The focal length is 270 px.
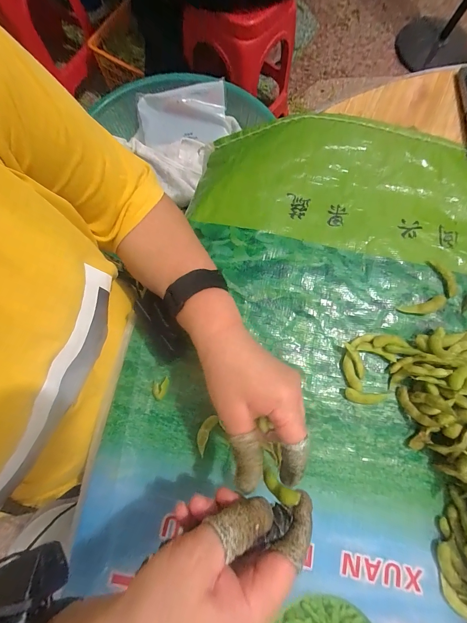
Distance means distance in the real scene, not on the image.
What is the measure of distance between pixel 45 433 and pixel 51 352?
0.078m

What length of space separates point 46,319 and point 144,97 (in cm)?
56.2

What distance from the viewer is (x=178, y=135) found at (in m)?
0.562

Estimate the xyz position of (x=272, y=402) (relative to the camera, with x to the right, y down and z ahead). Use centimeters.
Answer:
(2.9, 6.8, 20.3)

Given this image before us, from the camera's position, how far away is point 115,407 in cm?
28.9

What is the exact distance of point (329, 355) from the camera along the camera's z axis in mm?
308

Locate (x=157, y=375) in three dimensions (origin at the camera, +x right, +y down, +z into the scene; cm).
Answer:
(-8.4, 7.1, 30.0)

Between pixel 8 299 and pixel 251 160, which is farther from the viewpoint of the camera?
pixel 251 160

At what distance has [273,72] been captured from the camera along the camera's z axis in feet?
3.969

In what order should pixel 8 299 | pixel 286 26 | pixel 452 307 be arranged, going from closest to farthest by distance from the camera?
pixel 8 299, pixel 452 307, pixel 286 26

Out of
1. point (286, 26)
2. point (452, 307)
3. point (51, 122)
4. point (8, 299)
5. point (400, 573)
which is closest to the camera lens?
point (8, 299)

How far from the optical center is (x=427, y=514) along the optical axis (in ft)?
0.913

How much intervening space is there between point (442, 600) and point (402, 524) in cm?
7.1

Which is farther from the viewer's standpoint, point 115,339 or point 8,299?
point 115,339

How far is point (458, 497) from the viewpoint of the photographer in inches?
10.84

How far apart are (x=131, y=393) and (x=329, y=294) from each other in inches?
9.78

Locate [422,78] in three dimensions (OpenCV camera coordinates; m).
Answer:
(0.279, -0.343, 0.402)

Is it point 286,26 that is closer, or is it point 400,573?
point 400,573

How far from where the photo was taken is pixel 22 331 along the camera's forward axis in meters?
0.179

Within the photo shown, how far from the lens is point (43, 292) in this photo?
0.184m

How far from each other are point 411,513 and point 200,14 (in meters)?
1.376

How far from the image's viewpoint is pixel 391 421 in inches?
11.70

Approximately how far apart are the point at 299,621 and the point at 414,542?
0.439 feet
